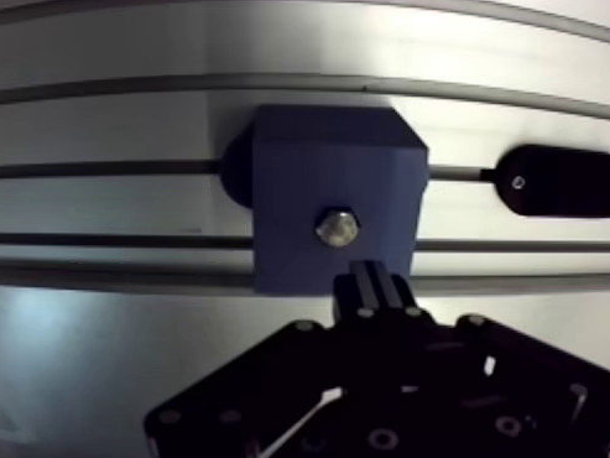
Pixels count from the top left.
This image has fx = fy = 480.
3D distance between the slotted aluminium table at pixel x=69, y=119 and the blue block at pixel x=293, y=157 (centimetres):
14.7
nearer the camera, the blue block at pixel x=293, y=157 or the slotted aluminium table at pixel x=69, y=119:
blue block
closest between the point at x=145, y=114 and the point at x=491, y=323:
point at x=491, y=323
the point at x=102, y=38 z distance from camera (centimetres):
22.7
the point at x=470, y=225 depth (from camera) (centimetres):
29.2
